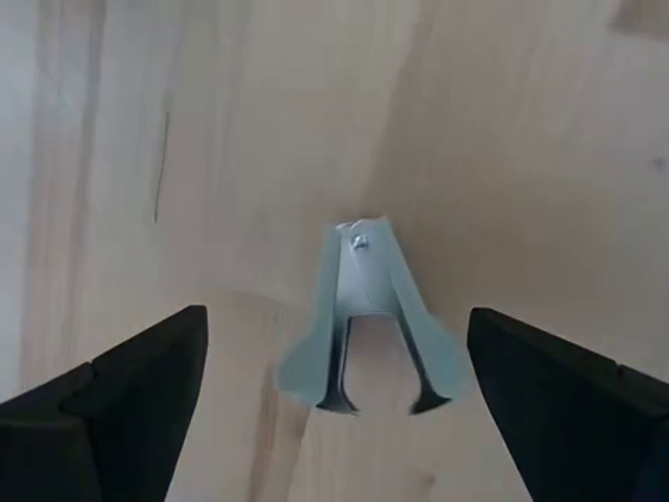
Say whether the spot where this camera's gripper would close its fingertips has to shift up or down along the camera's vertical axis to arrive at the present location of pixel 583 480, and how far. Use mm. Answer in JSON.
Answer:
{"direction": "down", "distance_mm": 18}

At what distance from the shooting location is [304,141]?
13.1cm

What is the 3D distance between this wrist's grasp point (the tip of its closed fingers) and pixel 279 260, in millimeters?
40

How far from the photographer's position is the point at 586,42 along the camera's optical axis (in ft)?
0.377

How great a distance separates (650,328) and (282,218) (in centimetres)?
10.7

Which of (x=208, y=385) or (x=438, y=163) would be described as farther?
(x=208, y=385)

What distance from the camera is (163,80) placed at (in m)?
0.133

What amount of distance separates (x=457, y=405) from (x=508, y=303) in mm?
36

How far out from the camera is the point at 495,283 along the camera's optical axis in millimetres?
133

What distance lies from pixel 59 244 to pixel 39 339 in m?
0.041

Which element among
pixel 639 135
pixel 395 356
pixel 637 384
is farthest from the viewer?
pixel 395 356

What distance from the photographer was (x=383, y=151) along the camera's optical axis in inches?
5.06

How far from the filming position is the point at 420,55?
121mm

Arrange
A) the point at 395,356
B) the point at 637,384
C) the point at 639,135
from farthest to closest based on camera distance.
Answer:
1. the point at 395,356
2. the point at 639,135
3. the point at 637,384

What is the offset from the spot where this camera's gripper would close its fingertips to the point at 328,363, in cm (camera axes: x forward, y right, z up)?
(1.5, -0.4, -1.3)

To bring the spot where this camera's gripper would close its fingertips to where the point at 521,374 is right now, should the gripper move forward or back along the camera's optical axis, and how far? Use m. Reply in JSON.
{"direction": "back", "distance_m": 0.021}

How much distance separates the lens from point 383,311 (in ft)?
0.411

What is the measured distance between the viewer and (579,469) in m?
0.074

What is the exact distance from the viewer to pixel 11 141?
0.478 feet

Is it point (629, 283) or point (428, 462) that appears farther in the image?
point (428, 462)

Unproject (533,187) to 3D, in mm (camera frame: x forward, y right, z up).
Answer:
(125, 53, 17)

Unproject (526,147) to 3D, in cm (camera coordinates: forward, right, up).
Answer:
(12.3, 5.0, 2.7)

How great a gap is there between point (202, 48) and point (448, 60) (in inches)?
2.72

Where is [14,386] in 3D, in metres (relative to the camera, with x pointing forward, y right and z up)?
(0.172, -0.129, -0.055)

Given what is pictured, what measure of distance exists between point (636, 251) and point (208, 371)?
0.134 meters
